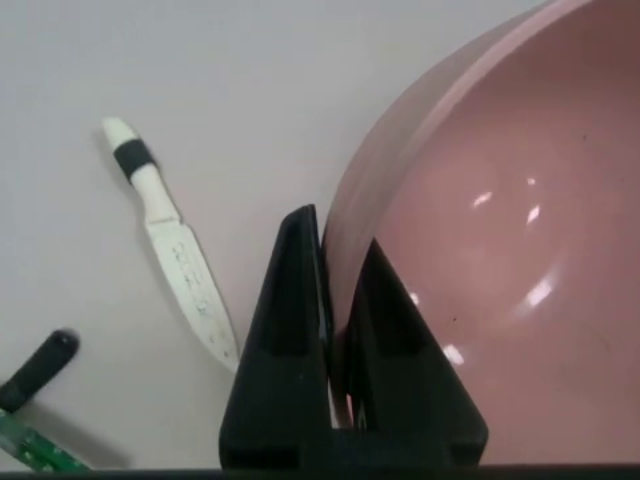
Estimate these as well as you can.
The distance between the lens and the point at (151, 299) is 10.2 inches.
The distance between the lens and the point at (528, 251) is 6.1 inches.
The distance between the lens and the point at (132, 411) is 9.0 inches.
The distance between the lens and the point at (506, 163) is 5.6 inches.
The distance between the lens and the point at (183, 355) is 9.7 inches.
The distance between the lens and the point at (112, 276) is 10.3 inches.
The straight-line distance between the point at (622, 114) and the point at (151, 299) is 9.5 inches.
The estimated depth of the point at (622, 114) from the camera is 5.1 inches.
